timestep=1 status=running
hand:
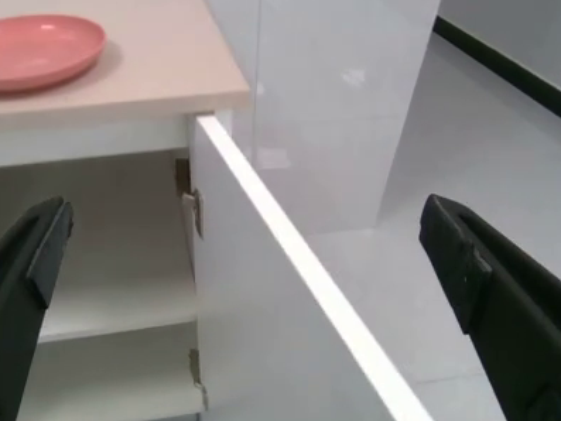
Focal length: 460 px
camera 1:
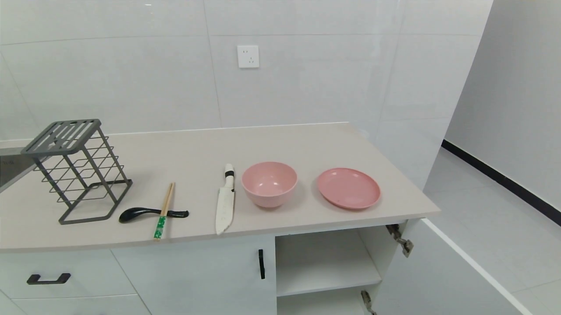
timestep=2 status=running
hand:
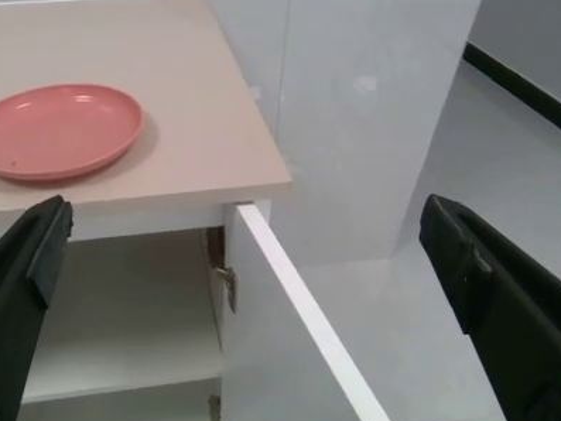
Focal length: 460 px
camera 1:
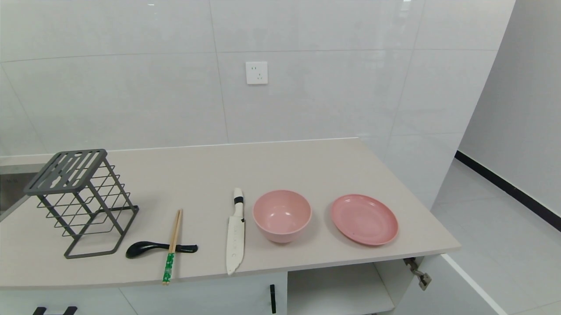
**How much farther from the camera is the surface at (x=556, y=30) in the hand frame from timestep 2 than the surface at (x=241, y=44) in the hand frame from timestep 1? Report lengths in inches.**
33.2 inches.

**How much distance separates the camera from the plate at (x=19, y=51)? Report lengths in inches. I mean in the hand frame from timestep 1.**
About 18.2 inches.

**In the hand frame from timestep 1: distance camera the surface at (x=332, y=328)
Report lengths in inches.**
About 10.6 inches.

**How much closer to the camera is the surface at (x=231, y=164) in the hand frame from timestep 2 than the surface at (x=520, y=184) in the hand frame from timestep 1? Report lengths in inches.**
45.8 inches.

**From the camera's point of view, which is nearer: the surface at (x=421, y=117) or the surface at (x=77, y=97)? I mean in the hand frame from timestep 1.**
The surface at (x=77, y=97).

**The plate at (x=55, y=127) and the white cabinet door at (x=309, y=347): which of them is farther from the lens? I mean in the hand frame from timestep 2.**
The plate.

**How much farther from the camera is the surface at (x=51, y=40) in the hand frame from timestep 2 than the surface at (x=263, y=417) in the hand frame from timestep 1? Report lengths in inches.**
7.7 inches.

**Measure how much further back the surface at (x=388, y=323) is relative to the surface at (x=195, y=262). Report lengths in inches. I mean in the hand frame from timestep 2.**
About 16.8 inches.

